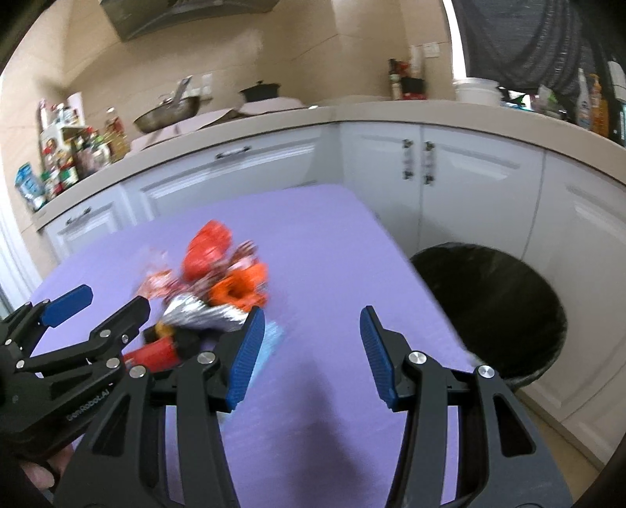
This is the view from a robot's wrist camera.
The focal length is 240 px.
The z-distance from the camera to the foil @ column 196, row 313 is 0.157 metres.
Straight-line distance, pixel column 448, row 281 to the black-lined trash bin @ column 489, row 305: 0.092 metres.
From the viewpoint of this photo, pixel column 125, row 198 is 0.586 metres away.
Comparing how far pixel column 150, row 152 and the black-lined trash bin @ column 489, row 305 are from the camera, the nearer is the black-lined trash bin @ column 489, row 305.
The distance from the camera to pixel column 448, row 281 is 0.375 metres.
The camera's distance to pixel column 242, row 110 is greater than its distance to pixel column 475, row 105 by 0.372 metres.
Pixel column 512, row 228 sits 0.404 metres from the camera.
